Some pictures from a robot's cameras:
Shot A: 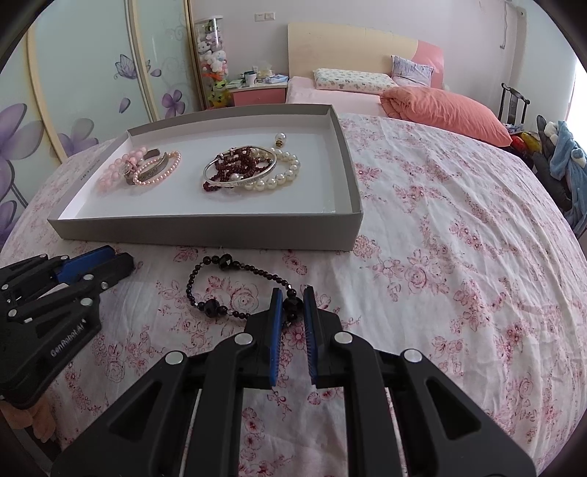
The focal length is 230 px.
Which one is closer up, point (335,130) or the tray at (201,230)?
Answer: the tray at (201,230)
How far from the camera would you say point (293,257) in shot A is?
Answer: 147 mm
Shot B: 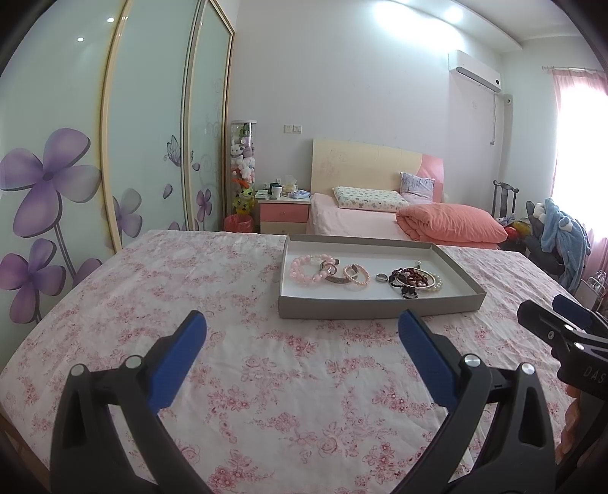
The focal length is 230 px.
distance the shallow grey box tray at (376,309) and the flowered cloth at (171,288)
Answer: 297 mm
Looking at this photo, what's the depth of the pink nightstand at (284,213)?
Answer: 2044 mm
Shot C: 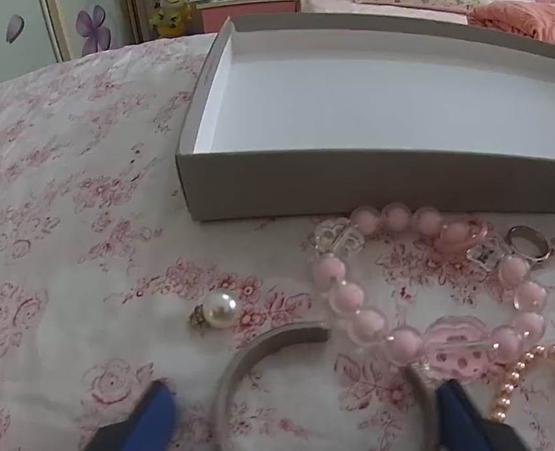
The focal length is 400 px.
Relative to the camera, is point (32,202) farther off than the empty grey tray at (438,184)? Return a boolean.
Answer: true
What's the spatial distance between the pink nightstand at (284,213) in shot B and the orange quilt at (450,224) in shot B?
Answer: 1363 mm
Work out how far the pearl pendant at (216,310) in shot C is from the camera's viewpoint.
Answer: 130 mm
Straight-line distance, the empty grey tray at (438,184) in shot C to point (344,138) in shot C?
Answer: 71 mm
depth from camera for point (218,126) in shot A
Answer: 271 mm
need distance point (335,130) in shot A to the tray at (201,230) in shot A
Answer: 171 mm
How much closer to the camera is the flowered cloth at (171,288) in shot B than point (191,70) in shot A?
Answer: 1174 mm
